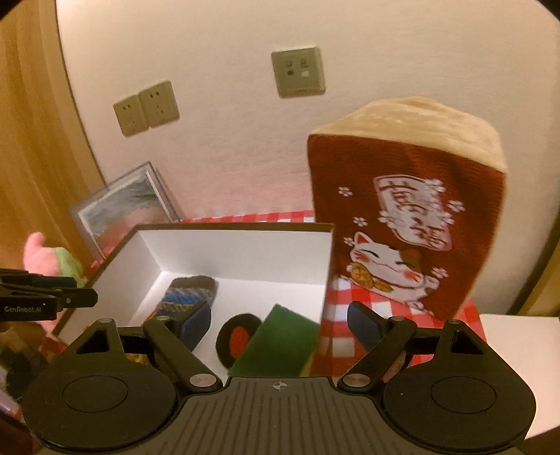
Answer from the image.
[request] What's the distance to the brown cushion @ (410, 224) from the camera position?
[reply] roughly 25.6 cm
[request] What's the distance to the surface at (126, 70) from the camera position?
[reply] roughly 40.3 cm
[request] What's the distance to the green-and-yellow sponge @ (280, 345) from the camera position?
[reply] roughly 27.4 cm
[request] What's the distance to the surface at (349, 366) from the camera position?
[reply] roughly 28.3 cm
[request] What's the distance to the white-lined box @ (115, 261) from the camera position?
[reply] roughly 36.8 cm
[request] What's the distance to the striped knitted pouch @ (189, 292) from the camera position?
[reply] roughly 37.6 cm
